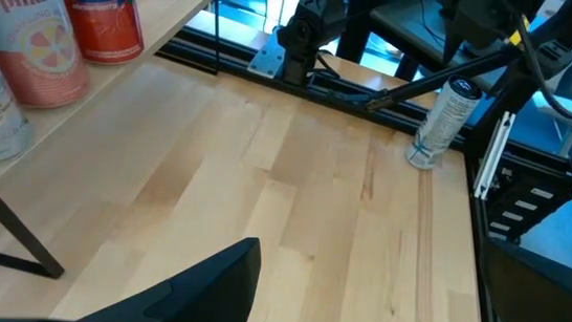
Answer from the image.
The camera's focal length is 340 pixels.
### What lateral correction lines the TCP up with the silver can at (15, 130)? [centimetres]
Left: 24.6 centimetres.

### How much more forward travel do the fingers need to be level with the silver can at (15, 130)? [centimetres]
14.9 centimetres.

